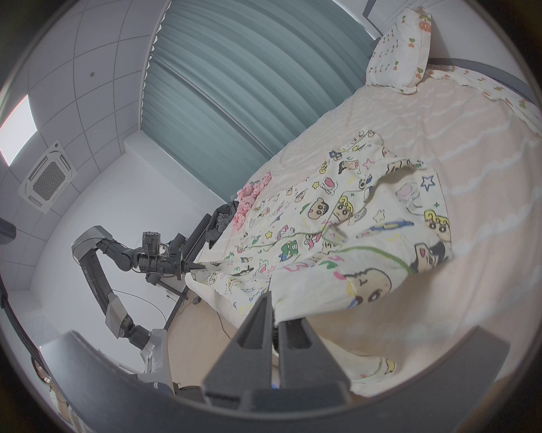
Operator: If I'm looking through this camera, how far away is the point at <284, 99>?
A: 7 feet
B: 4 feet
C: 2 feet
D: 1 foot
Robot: B
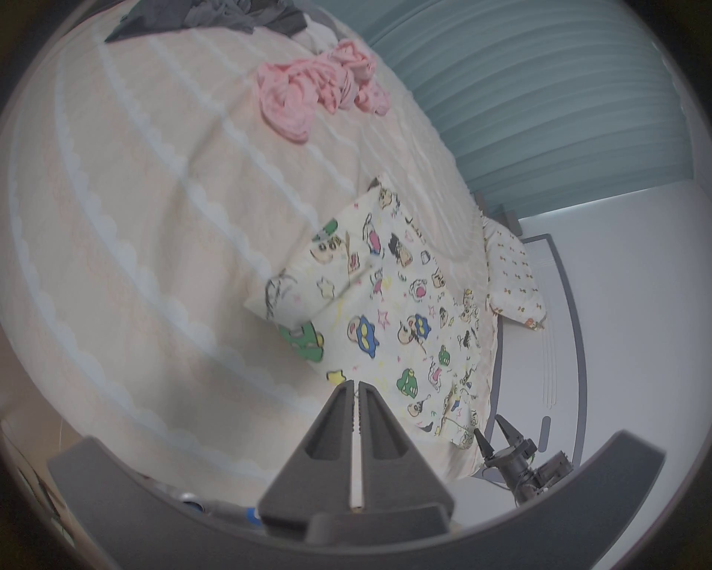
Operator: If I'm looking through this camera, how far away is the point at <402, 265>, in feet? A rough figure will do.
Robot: 1 foot.
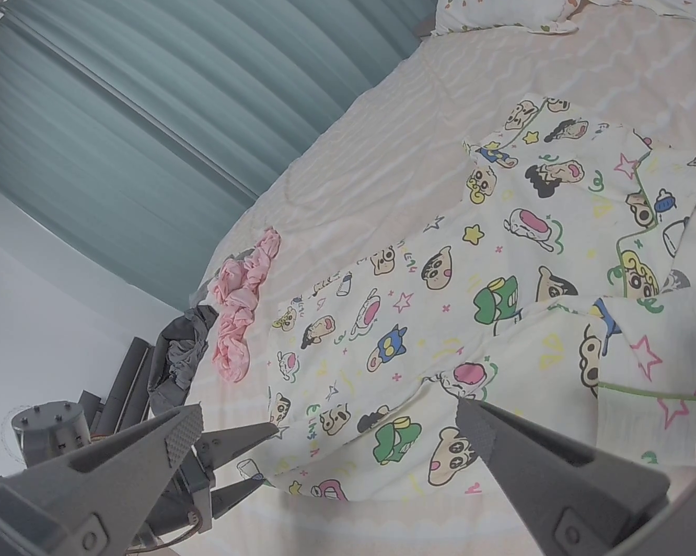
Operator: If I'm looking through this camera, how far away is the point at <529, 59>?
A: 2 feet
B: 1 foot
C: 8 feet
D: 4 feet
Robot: B
